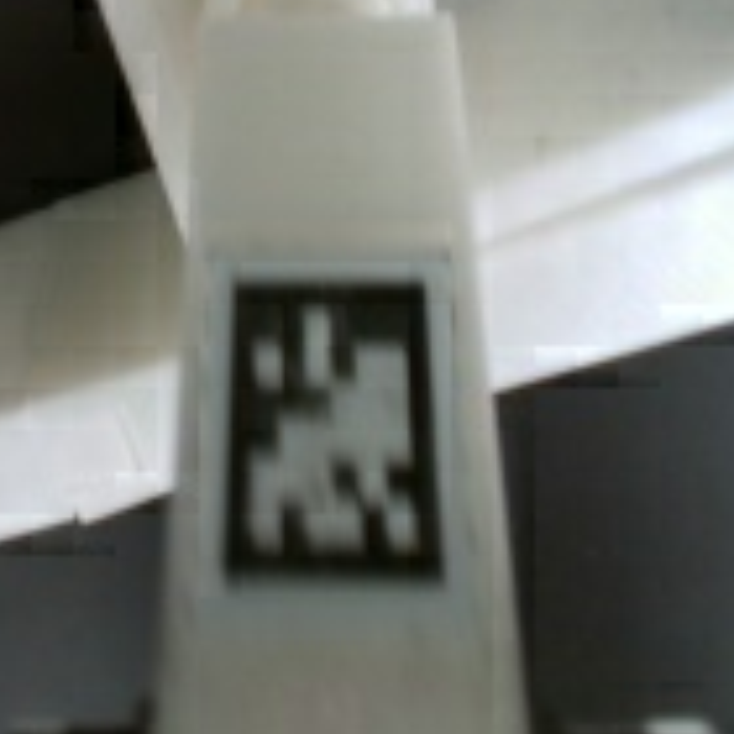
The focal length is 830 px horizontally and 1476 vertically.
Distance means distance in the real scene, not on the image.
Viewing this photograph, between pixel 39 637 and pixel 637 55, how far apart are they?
0.613 feet

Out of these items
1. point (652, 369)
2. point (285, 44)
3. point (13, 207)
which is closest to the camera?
point (285, 44)

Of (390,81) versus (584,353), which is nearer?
(390,81)

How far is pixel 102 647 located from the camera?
23.9 centimetres

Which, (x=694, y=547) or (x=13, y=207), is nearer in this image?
(x=13, y=207)

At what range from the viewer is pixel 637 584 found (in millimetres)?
232

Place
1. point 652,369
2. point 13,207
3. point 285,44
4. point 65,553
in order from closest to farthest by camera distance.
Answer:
point 285,44, point 13,207, point 652,369, point 65,553

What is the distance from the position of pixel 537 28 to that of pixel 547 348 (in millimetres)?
30

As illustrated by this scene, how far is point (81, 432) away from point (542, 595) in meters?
0.135

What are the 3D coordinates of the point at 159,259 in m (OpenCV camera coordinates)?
(-0.038, -0.011, 0.150)

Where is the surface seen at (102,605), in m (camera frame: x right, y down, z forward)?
(-0.075, 0.038, 0.229)

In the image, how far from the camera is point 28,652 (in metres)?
0.238

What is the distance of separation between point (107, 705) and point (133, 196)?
128 mm

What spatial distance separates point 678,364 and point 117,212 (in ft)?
0.406

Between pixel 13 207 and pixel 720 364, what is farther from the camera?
pixel 720 364

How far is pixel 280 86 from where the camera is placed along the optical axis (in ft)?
0.265

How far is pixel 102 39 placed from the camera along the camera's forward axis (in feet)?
0.476

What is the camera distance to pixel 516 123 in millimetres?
128

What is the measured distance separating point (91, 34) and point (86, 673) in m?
0.137

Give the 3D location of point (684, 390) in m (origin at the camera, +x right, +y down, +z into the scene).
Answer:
(0.072, 0.003, 0.197)

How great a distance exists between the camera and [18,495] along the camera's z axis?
154 mm

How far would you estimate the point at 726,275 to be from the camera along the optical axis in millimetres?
136

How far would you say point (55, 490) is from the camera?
15.4 cm
